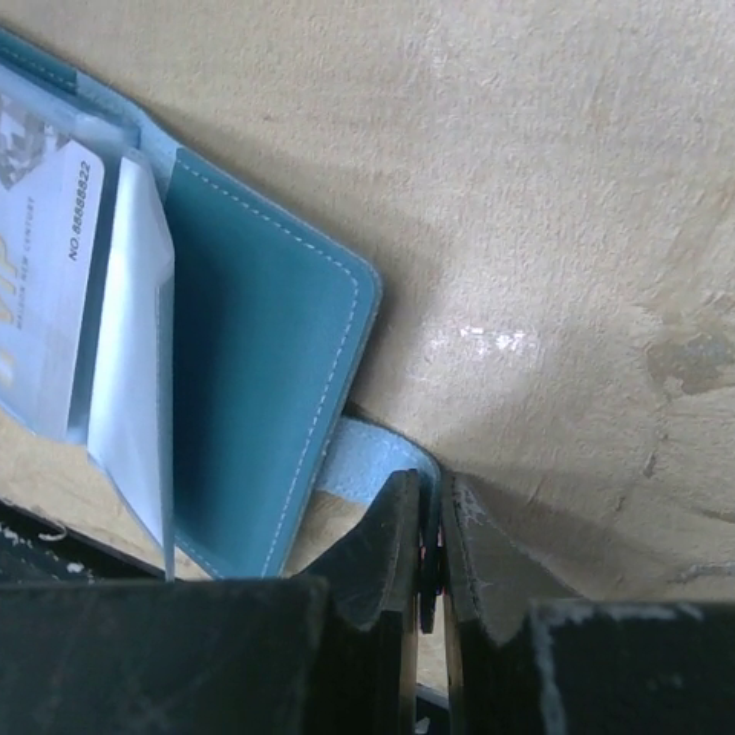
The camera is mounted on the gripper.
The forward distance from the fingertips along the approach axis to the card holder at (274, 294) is 35 mm.
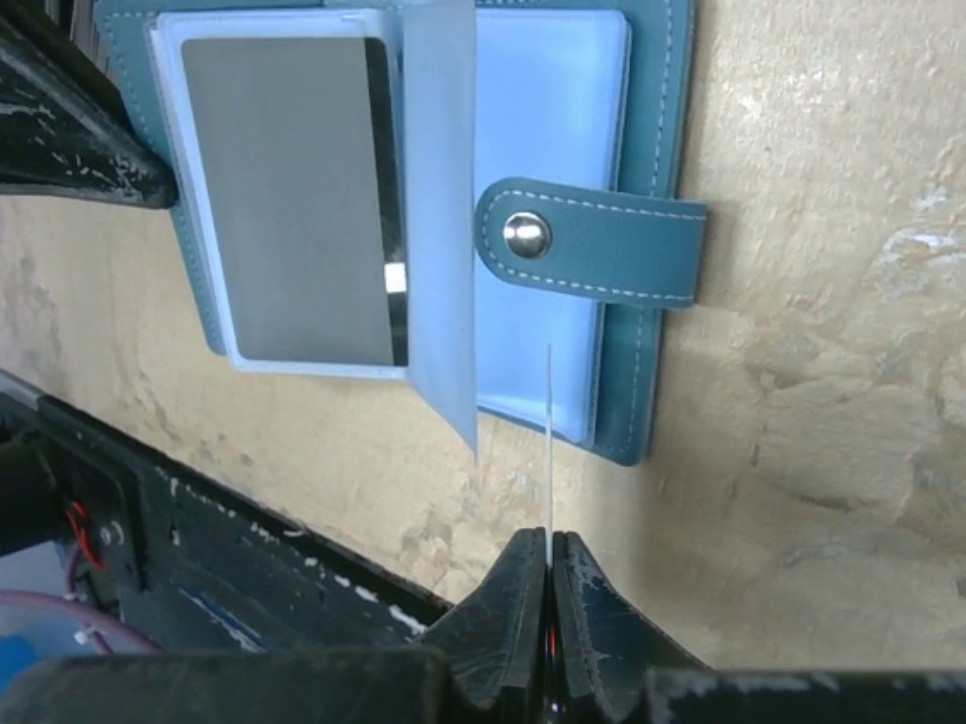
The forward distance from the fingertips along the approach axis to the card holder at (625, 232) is 45 mm.
